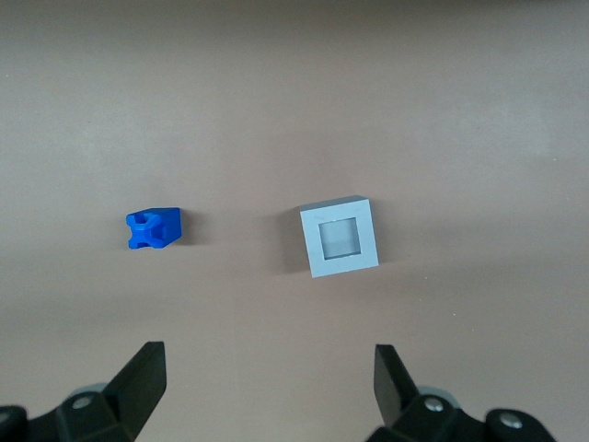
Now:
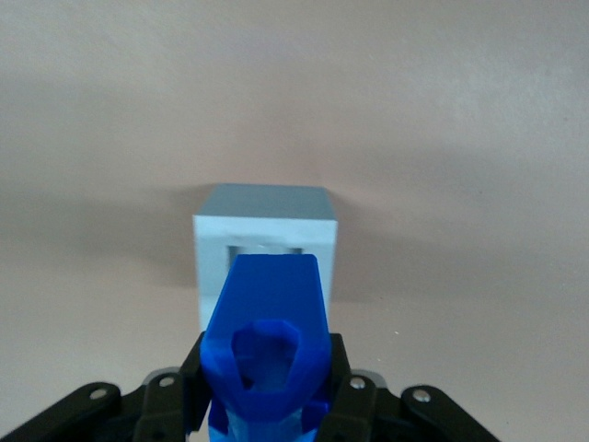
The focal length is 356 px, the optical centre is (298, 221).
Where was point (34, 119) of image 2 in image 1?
[203, 193]
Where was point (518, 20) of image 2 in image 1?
[433, 89]
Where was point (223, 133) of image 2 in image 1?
[298, 178]
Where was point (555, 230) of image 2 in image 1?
[500, 190]
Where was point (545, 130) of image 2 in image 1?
[469, 136]
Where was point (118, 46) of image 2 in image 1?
[241, 148]
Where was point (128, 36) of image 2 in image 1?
[246, 142]
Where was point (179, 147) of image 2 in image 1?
[277, 191]
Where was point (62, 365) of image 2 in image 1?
[222, 343]
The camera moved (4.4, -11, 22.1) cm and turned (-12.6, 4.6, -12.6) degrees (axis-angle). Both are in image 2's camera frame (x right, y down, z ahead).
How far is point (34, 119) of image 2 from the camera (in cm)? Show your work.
Same point in image 1: (203, 193)
Lens distortion: small
With the camera's turn undone = (203, 193) rotated by (12.6, -4.6, 12.6) degrees = (184, 85)
Parallax in x = 184 − 34 = 150 px
Pixels from centre = 184 − 298 = -114 px
Depth = (focal length × move right − pixels from centre × move ahead) ÷ parallax = (356 × 4.4 − (-114) × 22.1) ÷ 150 = (1566.4 − (-2519.4)) ÷ 150 = 4085.8 ÷ 150 = 27.2 cm
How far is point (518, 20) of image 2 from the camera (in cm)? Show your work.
Same point in image 1: (433, 89)
Lens distortion: small
With the camera's turn undone = (433, 89) rotated by (12.6, -4.6, 12.6) degrees = (449, 31)
Parallax in x = 449 − 518 = -69 px
Pixels from centre = 449 − 298 = 151 px
Depth = (focal length × move right − pixels from centre × move ahead) ÷ parallax = (356 × 4.4 − 151 × 22.1) ÷ (-69) = (1566.4 − 3337.1) ÷ (-69) = -1770.7 ÷ (-69) = 25.7 cm
